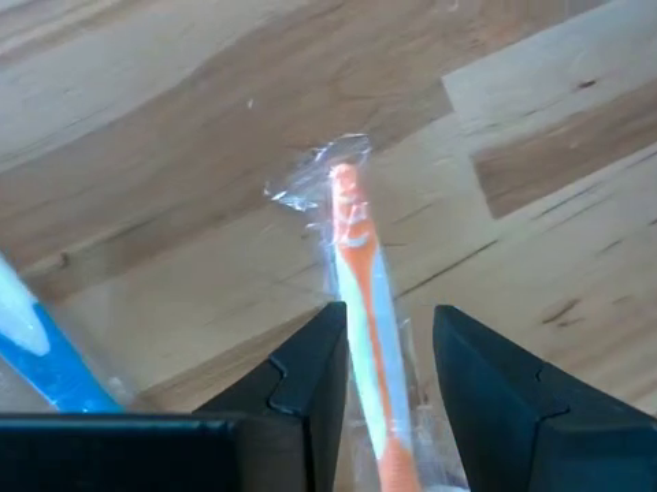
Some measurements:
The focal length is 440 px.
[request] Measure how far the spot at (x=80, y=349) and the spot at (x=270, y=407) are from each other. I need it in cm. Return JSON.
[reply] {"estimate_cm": 8.6}
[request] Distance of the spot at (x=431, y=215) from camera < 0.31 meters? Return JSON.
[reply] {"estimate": true}
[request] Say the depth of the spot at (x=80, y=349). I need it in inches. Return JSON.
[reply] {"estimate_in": 4.7}
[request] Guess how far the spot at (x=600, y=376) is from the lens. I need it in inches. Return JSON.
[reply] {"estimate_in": 5.7}
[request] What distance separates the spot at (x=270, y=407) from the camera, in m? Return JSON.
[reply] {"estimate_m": 0.059}
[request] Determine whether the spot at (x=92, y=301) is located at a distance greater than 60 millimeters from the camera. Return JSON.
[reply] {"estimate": true}
